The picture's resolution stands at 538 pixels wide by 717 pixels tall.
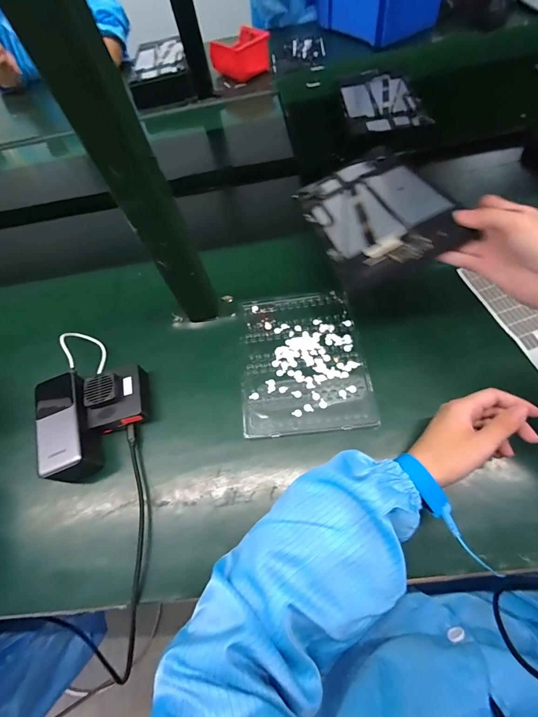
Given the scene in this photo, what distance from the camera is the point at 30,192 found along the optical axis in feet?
3.98

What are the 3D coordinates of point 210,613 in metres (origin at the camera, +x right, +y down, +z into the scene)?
(-0.051, 0.222, 0.281)

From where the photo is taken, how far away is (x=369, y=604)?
280mm

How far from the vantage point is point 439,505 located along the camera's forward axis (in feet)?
0.99

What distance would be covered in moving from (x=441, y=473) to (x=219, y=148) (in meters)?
1.02

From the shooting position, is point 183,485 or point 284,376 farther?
point 284,376

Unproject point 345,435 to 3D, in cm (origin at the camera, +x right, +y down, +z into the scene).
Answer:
(9.3, 9.4, 39.3)

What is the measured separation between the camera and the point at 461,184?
0.72 m

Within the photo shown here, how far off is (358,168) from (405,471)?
421 millimetres

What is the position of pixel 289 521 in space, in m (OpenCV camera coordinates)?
(0.020, 0.153, 0.304)

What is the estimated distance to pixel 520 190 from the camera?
1.996 feet

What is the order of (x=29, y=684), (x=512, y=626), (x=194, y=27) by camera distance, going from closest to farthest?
(x=512, y=626) < (x=29, y=684) < (x=194, y=27)

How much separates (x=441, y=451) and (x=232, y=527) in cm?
23.5

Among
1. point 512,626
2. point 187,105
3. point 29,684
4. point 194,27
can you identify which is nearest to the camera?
point 512,626

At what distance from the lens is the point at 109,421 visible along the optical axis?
0.41m

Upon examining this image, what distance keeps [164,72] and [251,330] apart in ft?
2.72

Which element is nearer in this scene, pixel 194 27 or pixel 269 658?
pixel 269 658

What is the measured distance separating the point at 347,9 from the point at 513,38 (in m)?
0.42

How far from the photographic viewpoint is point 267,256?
66.8cm

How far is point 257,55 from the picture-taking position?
82.6 centimetres

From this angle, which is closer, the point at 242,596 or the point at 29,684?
the point at 242,596

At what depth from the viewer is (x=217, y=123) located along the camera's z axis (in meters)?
0.90

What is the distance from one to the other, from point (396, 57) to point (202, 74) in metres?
0.46
